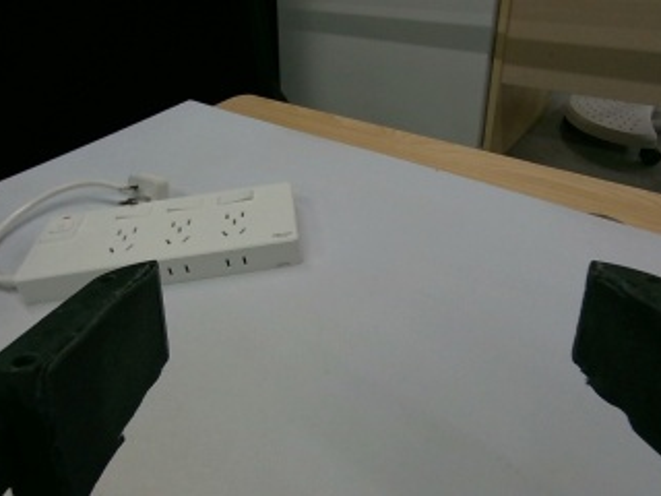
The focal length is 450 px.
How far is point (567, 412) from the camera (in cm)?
23.3
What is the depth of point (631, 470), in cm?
20.8
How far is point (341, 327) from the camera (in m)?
0.294
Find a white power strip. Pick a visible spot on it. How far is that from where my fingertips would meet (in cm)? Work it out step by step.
Where the fingertips would meet: at (363, 273), depth: about 11.2 cm
White power strip: at (224, 232), depth: about 34.9 cm
Ahead = object depth - fingertip depth = 34.9 - 11.2 = 23.7 cm
Right of the fingertips: about -8.9 cm
Down from the fingertips: about -1.8 cm
Straight-line distance = sqrt(ahead^2 + right^2 + down^2) = sqrt(23.7^2 + (-8.9)^2 + (-1.8)^2) = 25.4 cm
